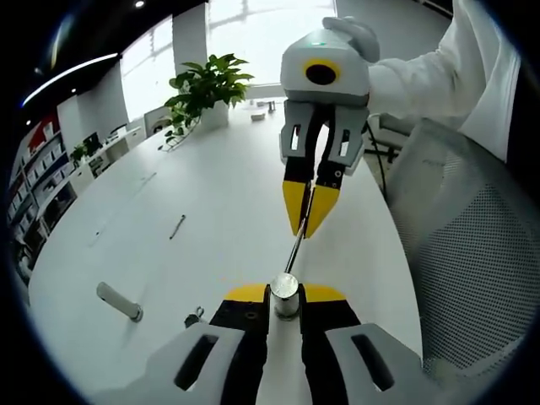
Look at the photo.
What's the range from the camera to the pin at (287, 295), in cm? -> The distance from the camera to the pin at (287, 295) is 11.2 cm.
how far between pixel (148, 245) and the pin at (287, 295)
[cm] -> The Euclidean distance from pixel (148, 245) to the pin at (287, 295) measures 24.1 cm.
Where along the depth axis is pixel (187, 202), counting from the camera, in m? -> Measured from the camera, pixel (187, 202) is 0.302 m away.
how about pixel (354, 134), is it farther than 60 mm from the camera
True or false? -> true
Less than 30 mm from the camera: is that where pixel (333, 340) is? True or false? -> false
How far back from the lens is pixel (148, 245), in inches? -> From the lens, pixel (148, 245) is about 8.7 in away.
